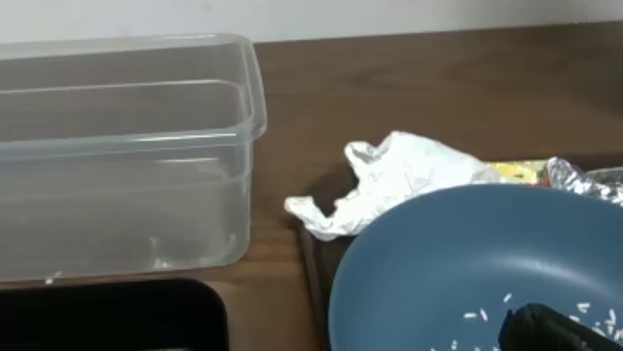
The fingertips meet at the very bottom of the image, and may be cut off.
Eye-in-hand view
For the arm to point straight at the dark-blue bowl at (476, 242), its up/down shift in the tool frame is 117 millimetres down.
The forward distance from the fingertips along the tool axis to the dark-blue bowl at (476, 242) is 183 millimetres.
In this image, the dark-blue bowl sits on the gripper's right.
